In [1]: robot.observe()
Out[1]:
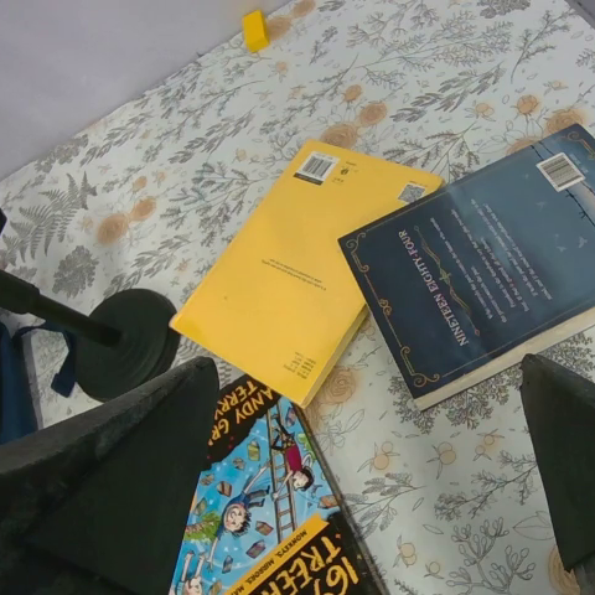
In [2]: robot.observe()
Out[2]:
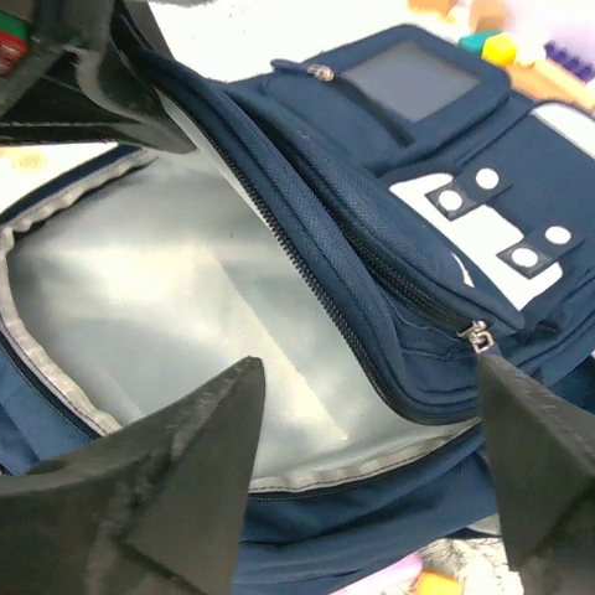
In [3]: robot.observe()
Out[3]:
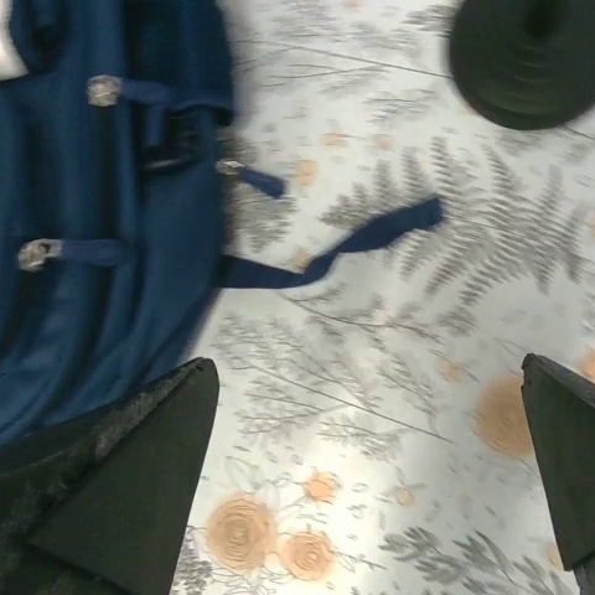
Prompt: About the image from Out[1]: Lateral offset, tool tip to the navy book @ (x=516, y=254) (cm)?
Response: Estimate: 10.3 cm right.

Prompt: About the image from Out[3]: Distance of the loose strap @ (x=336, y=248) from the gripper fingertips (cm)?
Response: It measures 18.6 cm.

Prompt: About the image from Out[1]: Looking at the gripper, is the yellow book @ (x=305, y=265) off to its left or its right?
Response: It's left for the yellow book @ (x=305, y=265).

